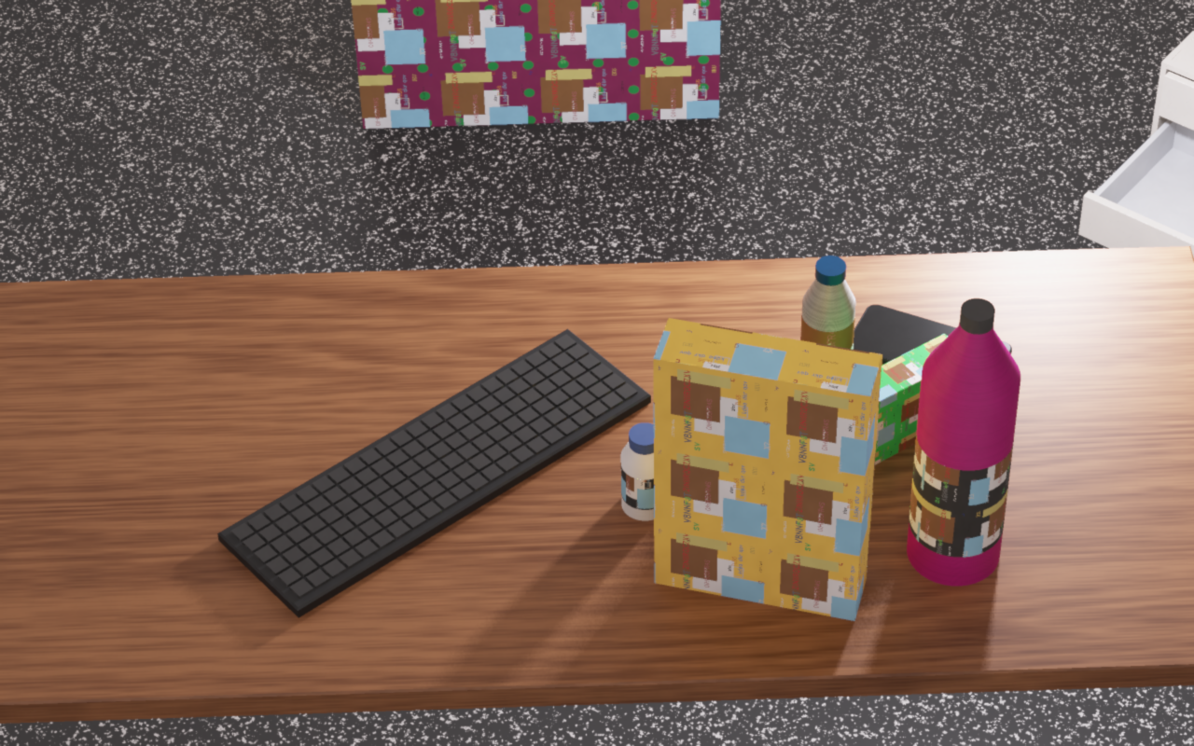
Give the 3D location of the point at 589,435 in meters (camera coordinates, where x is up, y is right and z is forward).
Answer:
(-0.062, -0.008, 2.820)

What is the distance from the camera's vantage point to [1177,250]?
301.6 cm

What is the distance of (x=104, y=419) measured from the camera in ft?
9.38

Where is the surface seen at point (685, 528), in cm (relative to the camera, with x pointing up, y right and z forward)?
(-14.2, 8.1, 262.6)

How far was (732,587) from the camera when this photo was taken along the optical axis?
8.741ft

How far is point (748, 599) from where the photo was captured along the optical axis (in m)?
2.67

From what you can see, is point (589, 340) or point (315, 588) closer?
point (315, 588)

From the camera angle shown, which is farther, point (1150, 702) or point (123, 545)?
point (1150, 702)

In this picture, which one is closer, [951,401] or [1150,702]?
[951,401]

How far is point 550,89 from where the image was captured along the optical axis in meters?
4.57

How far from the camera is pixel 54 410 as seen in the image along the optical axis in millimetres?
2870

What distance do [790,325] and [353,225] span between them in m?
1.63

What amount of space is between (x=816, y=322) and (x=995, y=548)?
29.2 centimetres

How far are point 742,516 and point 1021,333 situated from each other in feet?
1.58

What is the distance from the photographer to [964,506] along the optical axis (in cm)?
260.6

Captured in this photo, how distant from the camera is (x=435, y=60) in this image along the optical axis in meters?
4.53

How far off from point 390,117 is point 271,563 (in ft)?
6.56
